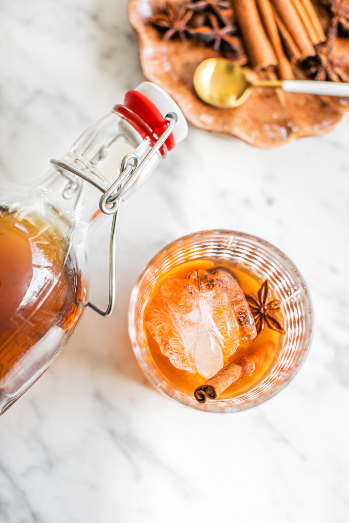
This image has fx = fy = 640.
Quick one: the metal clamp lever at column 116, row 197 or point column 17, row 80, which is farther out from the camera? -> Point column 17, row 80
Compute the depth of the amber cocktail at column 219, row 320 in camera coordinates. -> 30.4 centimetres
What's the depth of the cinnamon stick in glass at column 234, row 371 in this frame? -> 29.9 centimetres
What's the distance from my viewpoint to the spoon bowl at column 221, row 83? -> 34.6 centimetres
From this vantage point, how far off is the star anise pod at column 264, row 310? -> 32.2 centimetres
What distance is point column 142, row 445 from the camera at? -> 33.5 centimetres
Guess how far the large ice cube at column 200, row 320 is from the lens. -> 30.5 centimetres
